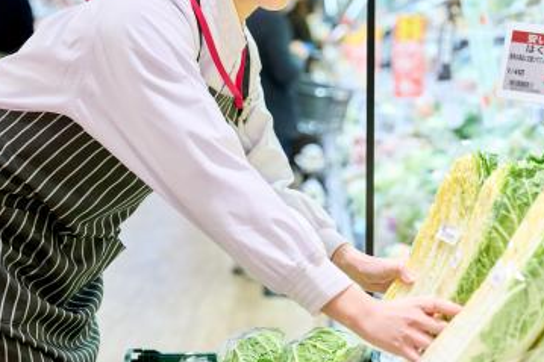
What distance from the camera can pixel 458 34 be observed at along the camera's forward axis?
426 cm

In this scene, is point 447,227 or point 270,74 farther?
point 270,74

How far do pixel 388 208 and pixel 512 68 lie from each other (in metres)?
3.15

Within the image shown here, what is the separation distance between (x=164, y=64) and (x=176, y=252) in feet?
17.7

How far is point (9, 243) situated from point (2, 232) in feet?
0.07

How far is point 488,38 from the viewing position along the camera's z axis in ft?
11.9

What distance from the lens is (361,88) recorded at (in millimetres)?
5845

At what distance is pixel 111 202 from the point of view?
5.43 ft

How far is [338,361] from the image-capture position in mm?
1511

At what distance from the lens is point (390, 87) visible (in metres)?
5.45

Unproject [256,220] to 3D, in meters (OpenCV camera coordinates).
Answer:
(-0.02, 0.05, 1.23)

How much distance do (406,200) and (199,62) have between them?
271cm

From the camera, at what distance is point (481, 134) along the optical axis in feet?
12.0

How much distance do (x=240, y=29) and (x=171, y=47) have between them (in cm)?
31

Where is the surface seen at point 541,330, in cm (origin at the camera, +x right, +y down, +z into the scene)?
(28, 16, 97)

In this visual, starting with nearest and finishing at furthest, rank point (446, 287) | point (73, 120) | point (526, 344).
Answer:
point (526, 344) → point (446, 287) → point (73, 120)

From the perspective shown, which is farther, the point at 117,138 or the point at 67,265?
the point at 67,265

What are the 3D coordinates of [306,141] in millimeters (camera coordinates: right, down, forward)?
(236, -267, 6206)

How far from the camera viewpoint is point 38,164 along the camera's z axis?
1575mm

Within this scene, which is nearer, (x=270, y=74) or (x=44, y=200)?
(x=44, y=200)

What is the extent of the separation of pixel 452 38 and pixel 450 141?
2.04 feet

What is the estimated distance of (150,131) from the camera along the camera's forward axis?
130 cm

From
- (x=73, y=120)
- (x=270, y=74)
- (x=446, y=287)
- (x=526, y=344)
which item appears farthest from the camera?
(x=270, y=74)
